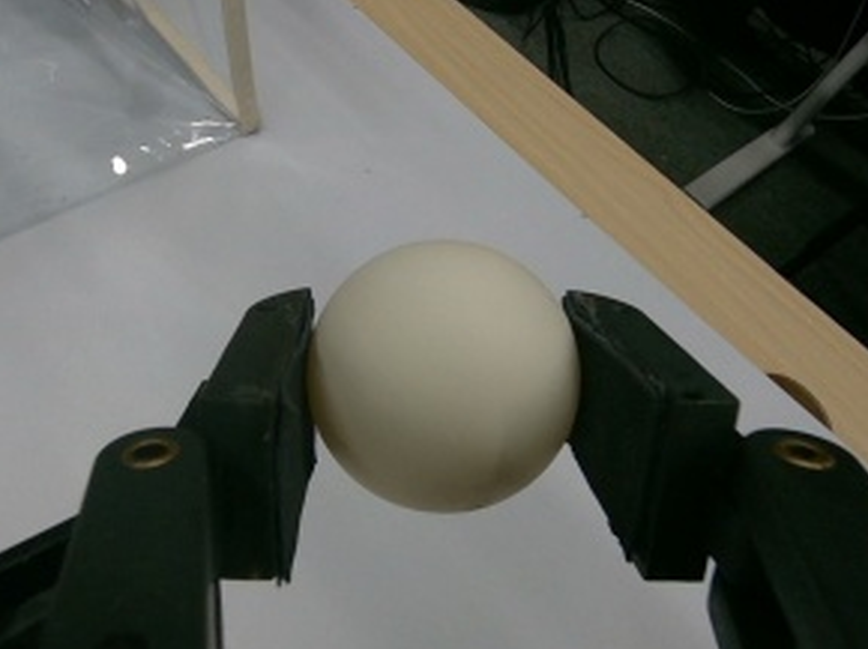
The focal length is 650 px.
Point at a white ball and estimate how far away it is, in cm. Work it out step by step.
Location: (444, 360)
Edge pixels: (444, 243), (444, 509)
Apparent size = 509 - 243 = 266 px
True size ~ 3.6 cm
Depth = focal length * true size / apparent size = 650 * 3.6 / 266 = 8.8 cm
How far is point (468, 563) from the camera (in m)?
0.242
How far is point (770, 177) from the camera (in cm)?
139.8
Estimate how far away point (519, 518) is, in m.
0.255
